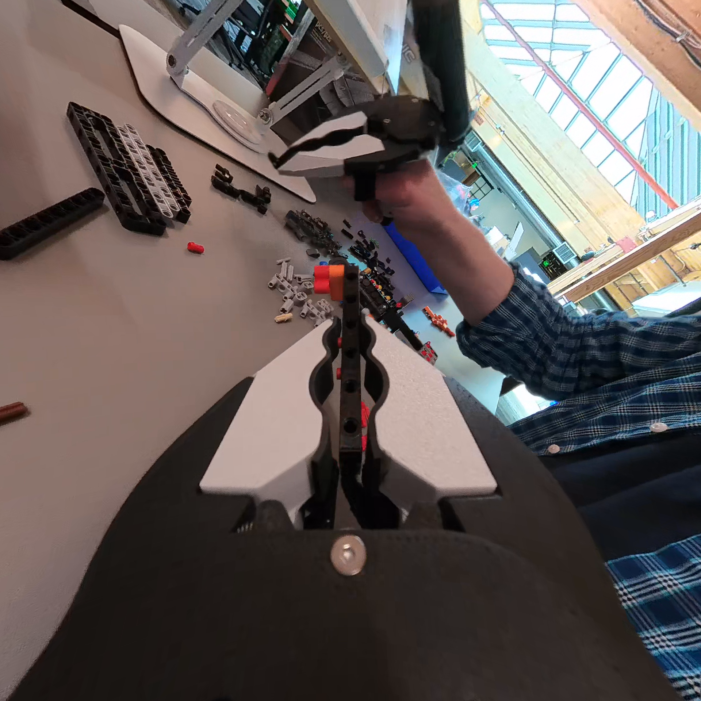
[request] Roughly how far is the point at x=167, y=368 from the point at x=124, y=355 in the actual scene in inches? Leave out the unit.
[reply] 0.7
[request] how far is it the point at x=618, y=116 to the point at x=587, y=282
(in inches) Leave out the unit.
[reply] 126.0
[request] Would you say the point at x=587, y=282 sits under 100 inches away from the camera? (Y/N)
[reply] N
